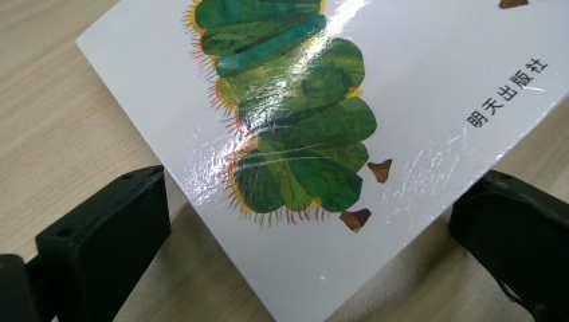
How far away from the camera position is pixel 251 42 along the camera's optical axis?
0.090 metres

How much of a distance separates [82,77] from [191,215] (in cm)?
8.0

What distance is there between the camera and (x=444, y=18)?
0.254 ft

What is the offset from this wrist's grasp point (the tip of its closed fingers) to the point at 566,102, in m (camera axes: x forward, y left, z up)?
(0.003, -0.103, 0.030)

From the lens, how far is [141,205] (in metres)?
0.069

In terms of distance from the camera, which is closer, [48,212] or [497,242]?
[497,242]

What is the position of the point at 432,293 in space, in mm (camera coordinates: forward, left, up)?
(84, -44, -39)

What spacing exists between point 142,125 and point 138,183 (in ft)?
0.091

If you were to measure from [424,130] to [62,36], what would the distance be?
155 millimetres

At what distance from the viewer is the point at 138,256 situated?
0.228ft

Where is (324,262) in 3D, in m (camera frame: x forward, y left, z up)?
(0.068, -0.010, -0.024)

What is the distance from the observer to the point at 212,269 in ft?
0.288

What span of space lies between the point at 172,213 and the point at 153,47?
0.186 feet

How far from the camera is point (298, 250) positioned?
70 millimetres

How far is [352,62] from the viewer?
80mm

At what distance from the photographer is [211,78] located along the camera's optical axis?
8.9 centimetres

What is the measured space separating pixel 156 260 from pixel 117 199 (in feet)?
0.112

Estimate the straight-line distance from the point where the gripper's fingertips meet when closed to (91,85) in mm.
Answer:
97

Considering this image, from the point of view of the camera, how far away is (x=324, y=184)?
0.073 m

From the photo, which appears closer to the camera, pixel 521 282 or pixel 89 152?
pixel 521 282

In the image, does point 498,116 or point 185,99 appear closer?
point 498,116

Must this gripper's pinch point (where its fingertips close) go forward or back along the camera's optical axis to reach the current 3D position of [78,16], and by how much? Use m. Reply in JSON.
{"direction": "forward", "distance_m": 0.023}

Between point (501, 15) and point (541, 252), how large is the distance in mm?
58

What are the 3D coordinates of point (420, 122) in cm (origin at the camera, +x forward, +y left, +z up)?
(7.2, -3.4, 0.9)

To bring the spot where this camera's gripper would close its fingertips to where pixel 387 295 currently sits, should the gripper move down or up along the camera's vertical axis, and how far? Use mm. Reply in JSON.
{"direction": "down", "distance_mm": 32}
